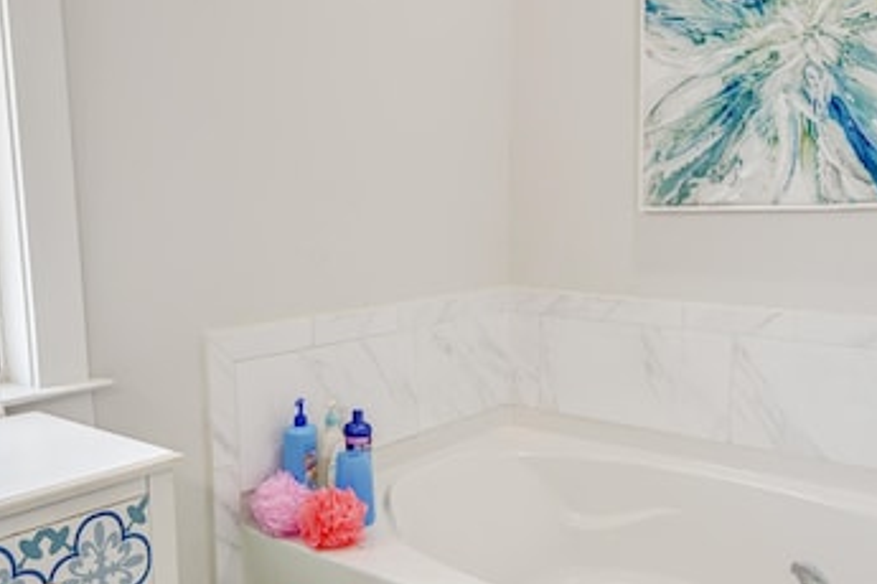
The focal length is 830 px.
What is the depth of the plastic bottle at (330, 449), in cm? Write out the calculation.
Endpoints: (337, 404), (322, 486)
True size ≈ 20.5 cm
Apparent size = √((337 - 322)² + (486 - 404)²) = 83 px
Distance = focal length × true size / apparent size = 830 × 20.5 / 83 = 205.0 cm
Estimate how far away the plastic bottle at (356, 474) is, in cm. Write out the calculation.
Endpoints: (361, 409), (366, 525)
True size ≈ 27.6 cm
Apparent size = √((366 - 361)² + (525 - 409)²) = 116 px
Distance = focal length × true size / apparent size = 830 × 27.6 / 116 = 197.5 cm
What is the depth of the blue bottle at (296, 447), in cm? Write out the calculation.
Endpoints: (303, 397), (296, 481)
True size ≈ 20.1 cm
Apparent size = √((303 - 296)² + (481 - 397)²) = 84 px
Distance = focal length × true size / apparent size = 830 × 20.1 / 84 = 198.6 cm
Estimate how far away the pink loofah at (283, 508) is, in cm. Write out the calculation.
Endpoints: (285, 471), (267, 534)
True size ≈ 14.9 cm
Apparent size = √((285 - 267)² + (534 - 471)²) = 66 px
Distance = focal length × true size / apparent size = 830 × 14.9 / 66 = 187.4 cm
